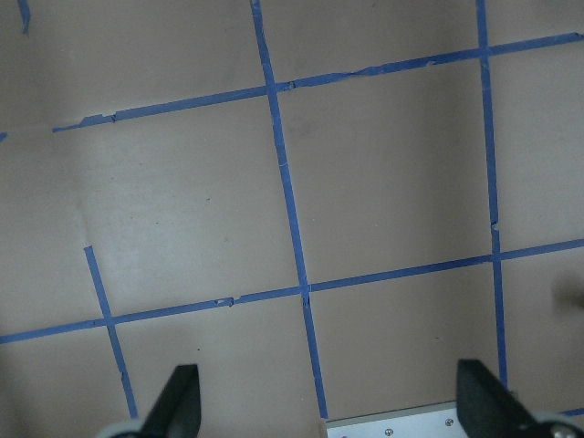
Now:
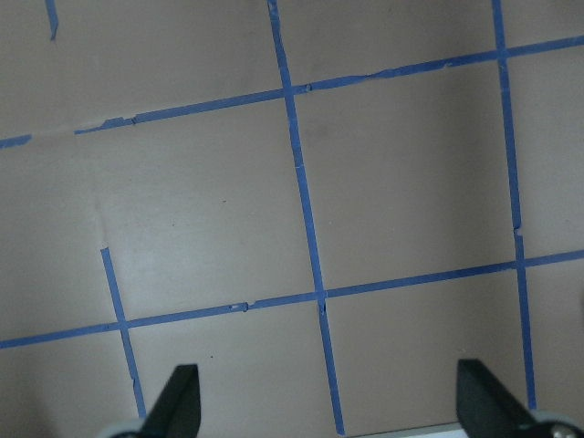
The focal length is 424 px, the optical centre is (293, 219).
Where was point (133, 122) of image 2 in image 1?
[113, 120]
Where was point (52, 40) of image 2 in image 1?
[24, 33]
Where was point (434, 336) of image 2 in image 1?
[414, 326]
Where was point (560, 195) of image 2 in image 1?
[536, 192]
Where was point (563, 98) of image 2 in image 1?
[542, 96]
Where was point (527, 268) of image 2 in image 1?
[503, 261]
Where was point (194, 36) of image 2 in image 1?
[174, 31]
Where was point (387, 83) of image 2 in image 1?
[370, 81]
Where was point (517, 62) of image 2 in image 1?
[499, 60]
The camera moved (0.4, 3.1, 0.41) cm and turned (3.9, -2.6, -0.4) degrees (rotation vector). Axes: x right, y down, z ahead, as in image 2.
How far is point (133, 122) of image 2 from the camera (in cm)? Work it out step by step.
Match in image 1: (113, 120)
Lens distortion: small
With the camera's turn undone = (113, 120) rotated by (-3.9, 2.6, 0.4) degrees = (138, 150)
Parallax in y = 150 - 122 = 28 px
Pixels from centre = 150 - 219 = -69 px
Depth = (focal length × move down - pixels from centre × move ahead) / parallax = (424 × 3.1 - (-69) × 0.41) / 28 = (1314.4 - (-28.29)) / 28 = 1342.69 / 28 = 48.0 cm
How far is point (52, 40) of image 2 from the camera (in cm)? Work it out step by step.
Match in image 1: (24, 33)
Lens distortion: small
With the camera's turn undone = (24, 33) rotated by (-3.9, 2.6, 0.4) degrees = (58, 69)
Parallax in y = 69 - 40 = 29 px
Pixels from centre = 69 - 219 = -150 px
Depth = (focal length × move down - pixels from centre × move ahead) / parallax = (424 × 3.1 - (-150) × 0.41) / 29 = (1314.4 - (-61.5)) / 29 = 1375.9 / 29 = 47.4 cm
